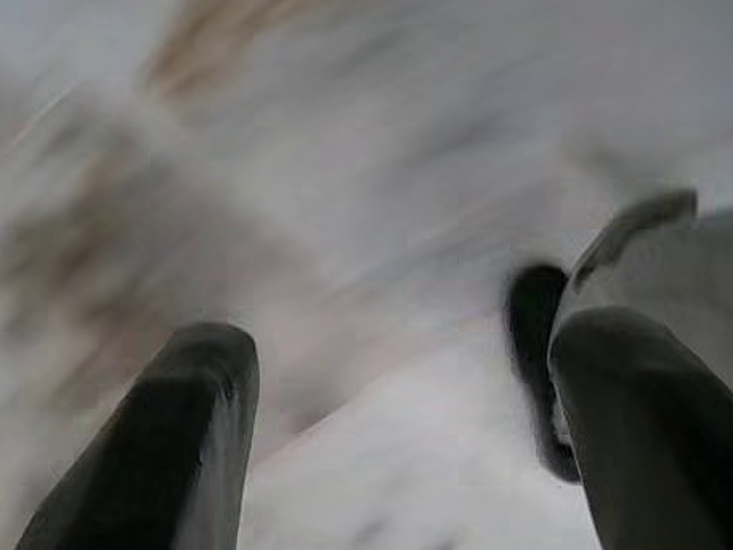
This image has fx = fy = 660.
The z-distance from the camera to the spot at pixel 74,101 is 71.0 cm.
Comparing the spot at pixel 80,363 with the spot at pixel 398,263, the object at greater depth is the spot at pixel 80,363.
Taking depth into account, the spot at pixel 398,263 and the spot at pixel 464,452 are 19.3 cm apart.
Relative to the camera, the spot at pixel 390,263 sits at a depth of 61.3 cm.
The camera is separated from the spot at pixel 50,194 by 74.0 cm.
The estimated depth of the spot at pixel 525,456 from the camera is 60.9 cm.
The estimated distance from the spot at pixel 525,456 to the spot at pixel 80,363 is 50.9 cm.
